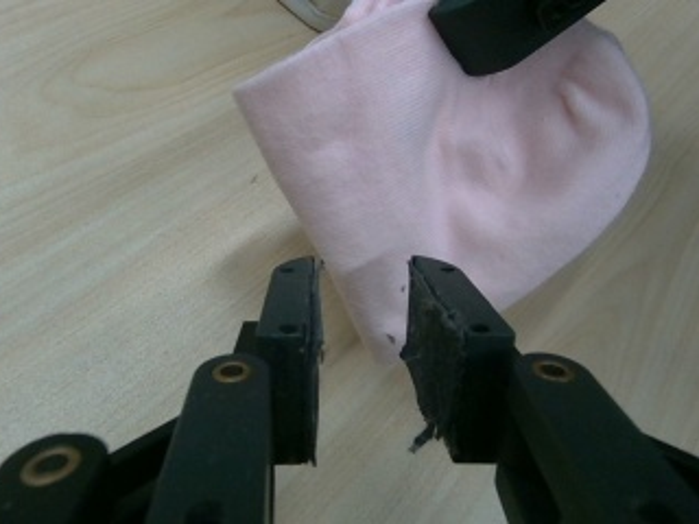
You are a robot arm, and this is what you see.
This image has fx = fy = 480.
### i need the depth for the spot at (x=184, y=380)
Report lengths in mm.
131 mm

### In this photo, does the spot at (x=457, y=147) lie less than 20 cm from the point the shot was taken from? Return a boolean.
true

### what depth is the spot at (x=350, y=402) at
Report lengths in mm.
141 mm

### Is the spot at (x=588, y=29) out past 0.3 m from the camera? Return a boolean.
false

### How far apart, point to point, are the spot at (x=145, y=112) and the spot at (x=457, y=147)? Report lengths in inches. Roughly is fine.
4 in

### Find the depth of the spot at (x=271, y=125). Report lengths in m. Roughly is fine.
0.11 m

